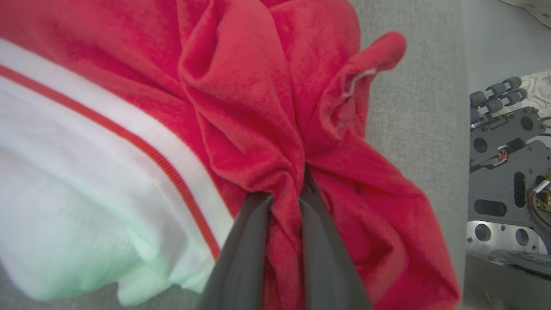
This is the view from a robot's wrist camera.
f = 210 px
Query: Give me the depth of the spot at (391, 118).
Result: about 12.9 cm
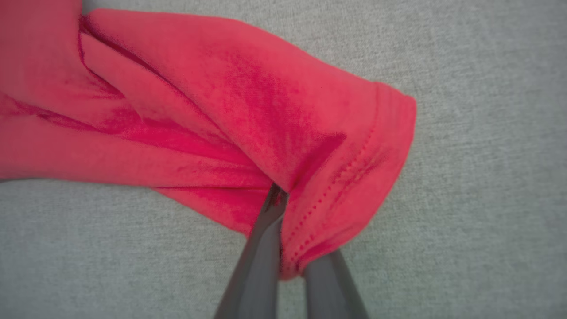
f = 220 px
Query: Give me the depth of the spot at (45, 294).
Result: about 13.1 cm
